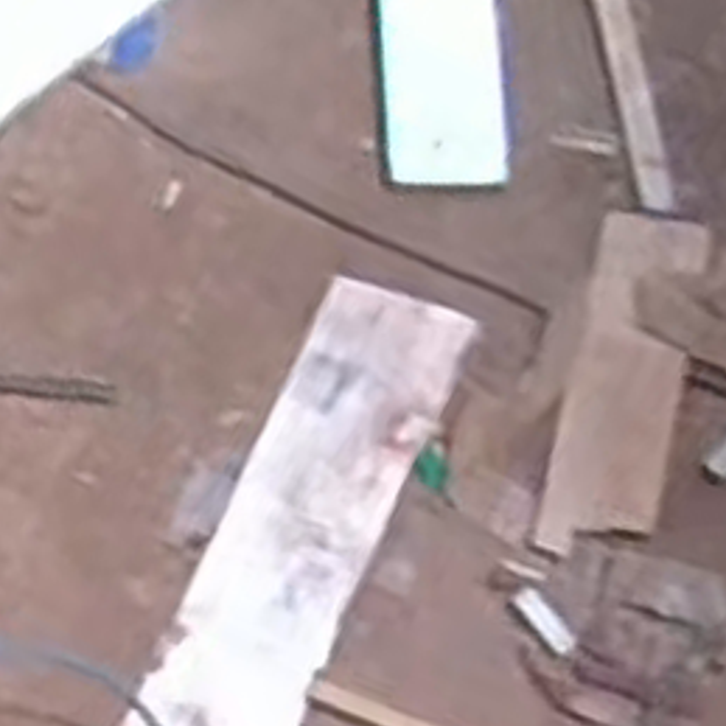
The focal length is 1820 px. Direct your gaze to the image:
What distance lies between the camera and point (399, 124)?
1921 mm

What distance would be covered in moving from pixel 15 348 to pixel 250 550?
1.223ft

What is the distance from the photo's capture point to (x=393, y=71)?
6.416 ft

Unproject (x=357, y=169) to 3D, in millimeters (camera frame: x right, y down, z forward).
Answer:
(-6, -201, 1903)

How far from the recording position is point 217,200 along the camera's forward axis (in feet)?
6.192

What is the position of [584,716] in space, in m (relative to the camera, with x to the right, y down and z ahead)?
(0.199, 0.317, 1.617)

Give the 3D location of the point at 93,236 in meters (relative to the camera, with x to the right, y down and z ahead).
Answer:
(-0.280, -0.131, 1.905)

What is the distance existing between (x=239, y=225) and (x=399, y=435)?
0.933 feet

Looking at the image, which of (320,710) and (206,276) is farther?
(206,276)

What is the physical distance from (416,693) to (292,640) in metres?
0.123

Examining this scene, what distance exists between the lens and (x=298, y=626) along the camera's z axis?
167.1cm

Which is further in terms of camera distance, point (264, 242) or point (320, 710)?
point (264, 242)

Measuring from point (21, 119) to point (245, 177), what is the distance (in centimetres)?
24.3

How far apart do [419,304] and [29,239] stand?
1.375ft

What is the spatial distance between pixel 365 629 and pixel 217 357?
332 mm

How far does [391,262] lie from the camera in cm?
183.8

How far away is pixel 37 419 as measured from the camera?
5.828ft

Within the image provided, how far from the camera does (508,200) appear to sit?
6.195 feet

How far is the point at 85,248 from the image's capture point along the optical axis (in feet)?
6.243

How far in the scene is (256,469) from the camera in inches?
67.94
